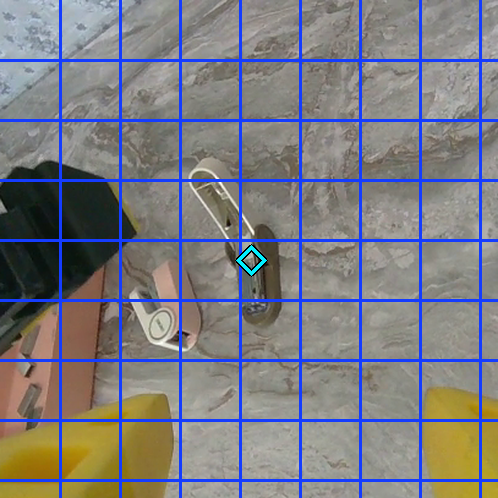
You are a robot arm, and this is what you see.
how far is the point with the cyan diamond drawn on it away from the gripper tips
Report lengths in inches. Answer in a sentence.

The gap is 8.9 in.

